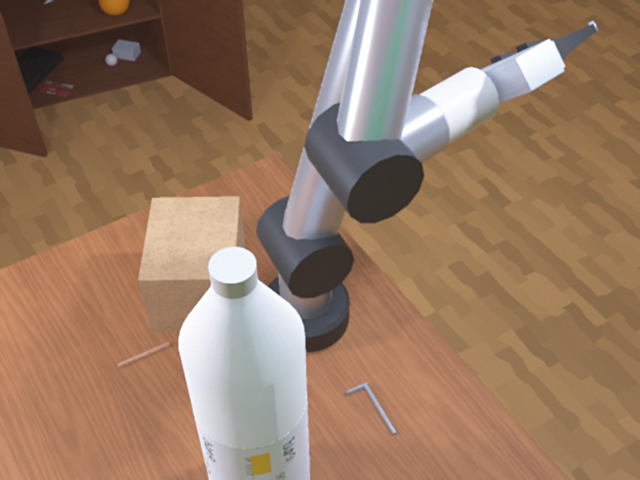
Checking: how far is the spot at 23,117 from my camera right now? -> 2.159 m
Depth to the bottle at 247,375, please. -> 0.553 m
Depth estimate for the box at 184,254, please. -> 0.833 m
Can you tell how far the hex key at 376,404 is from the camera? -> 0.811 m
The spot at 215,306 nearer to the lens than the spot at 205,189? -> yep
